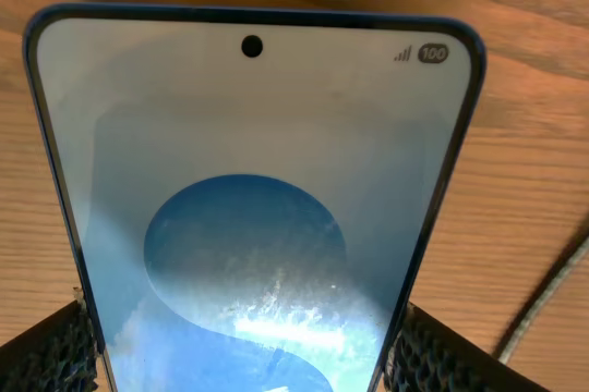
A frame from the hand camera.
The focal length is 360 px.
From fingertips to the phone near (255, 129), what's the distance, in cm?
5.6cm
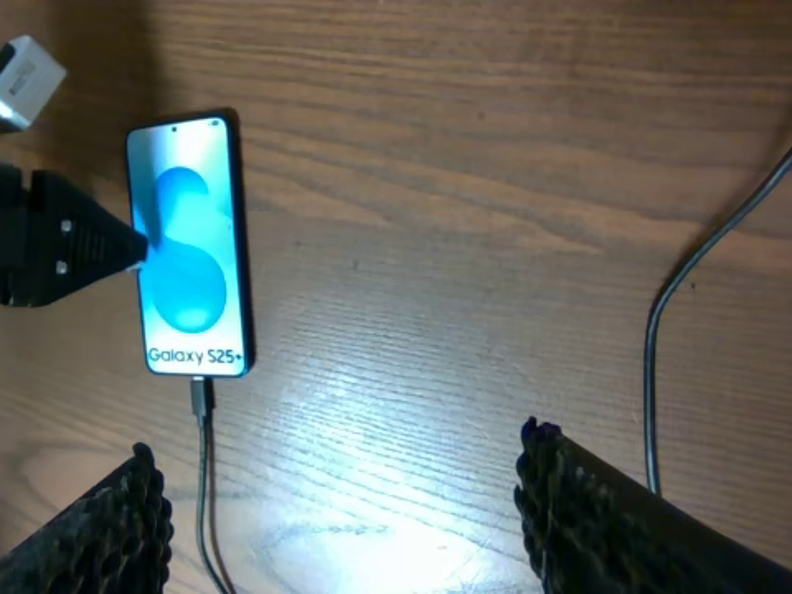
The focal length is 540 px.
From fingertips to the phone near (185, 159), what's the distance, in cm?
26.4cm
